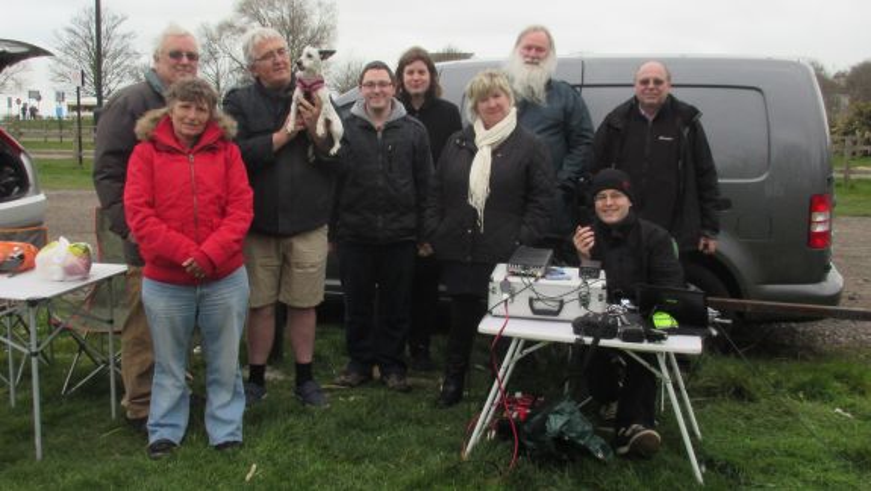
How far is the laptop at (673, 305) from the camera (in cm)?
313.7
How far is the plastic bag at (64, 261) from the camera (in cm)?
343.0
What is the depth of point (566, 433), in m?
3.086
